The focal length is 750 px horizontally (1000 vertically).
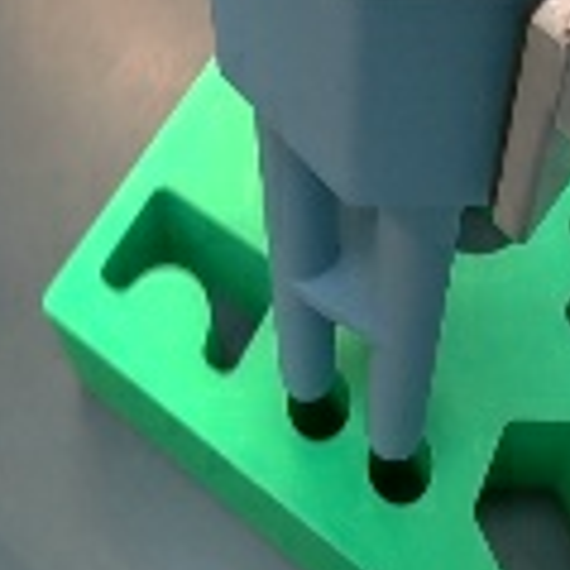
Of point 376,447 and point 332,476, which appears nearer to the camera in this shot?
point 376,447

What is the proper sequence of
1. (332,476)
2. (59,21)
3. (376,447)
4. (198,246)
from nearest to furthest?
(376,447)
(332,476)
(198,246)
(59,21)

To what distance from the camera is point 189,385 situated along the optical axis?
0.878 feet

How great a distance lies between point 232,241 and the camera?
0.971 feet

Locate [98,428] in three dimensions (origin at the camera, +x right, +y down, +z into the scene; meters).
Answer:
(-0.076, 0.044, 0.319)

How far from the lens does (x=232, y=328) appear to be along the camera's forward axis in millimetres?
325

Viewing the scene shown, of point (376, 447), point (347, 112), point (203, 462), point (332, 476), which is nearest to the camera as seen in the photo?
point (347, 112)

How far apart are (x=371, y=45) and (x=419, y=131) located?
0.018 metres

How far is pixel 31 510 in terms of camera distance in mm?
308

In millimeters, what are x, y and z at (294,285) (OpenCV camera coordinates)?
(3, 0, 206)

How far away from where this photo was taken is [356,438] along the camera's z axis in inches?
10.04

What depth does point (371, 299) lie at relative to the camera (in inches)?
7.66

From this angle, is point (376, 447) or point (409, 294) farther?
point (376, 447)

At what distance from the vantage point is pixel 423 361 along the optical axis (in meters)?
0.197

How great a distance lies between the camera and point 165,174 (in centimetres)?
30.4

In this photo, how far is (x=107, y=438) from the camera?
0.317 m

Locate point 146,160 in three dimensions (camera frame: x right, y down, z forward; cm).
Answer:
(-5.6, -3.8, 30.8)

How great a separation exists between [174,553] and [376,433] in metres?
0.110

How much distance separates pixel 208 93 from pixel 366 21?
0.207 m

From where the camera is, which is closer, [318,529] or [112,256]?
[318,529]

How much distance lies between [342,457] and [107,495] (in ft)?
0.348

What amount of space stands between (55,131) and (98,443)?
0.131 m

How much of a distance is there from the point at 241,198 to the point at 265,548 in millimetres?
102
